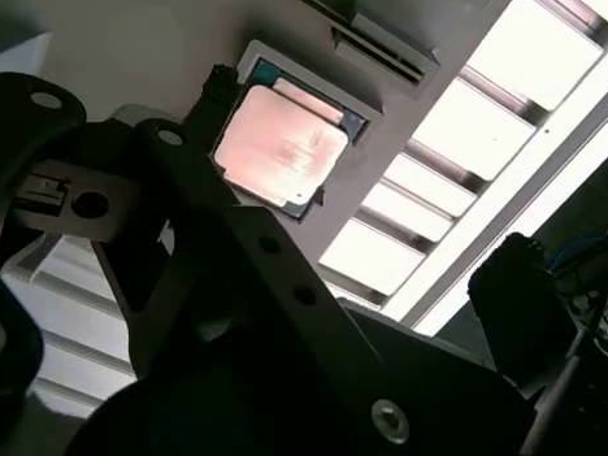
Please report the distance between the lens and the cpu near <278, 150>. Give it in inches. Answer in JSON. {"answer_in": 8.0}
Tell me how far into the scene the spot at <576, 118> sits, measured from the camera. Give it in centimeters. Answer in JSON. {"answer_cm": 21.1}
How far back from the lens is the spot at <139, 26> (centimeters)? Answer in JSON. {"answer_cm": 19.4}
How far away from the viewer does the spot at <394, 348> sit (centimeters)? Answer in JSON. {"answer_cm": 8.6}
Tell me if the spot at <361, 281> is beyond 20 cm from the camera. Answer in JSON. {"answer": true}
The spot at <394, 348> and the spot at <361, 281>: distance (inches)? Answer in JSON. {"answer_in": 7.1}
